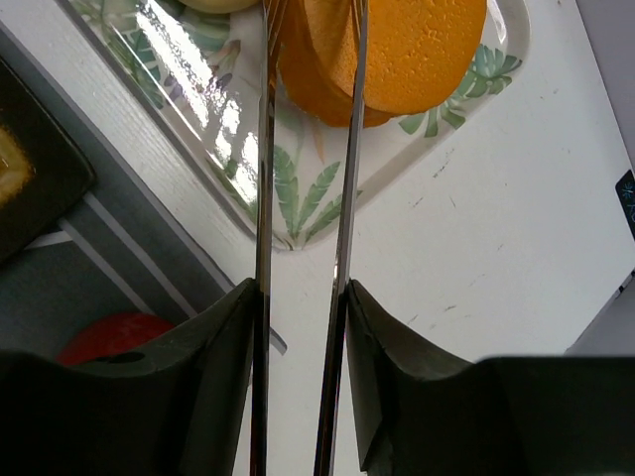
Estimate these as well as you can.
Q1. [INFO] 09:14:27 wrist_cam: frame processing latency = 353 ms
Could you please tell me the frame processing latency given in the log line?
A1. It was 353 ms.

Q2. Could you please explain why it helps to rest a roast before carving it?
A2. Resting lets the juices settle back into the meat, so less is lost when it is carved.

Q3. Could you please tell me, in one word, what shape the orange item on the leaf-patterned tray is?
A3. Round

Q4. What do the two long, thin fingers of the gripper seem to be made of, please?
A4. They seem to be made of shiny metal.

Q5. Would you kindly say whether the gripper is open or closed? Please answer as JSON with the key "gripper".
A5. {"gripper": "open"}

Q6. closer one? the orange bread at pixel (417, 41) / the spot at pixel (246, 45)
A6. The orange bread at pixel (417, 41).

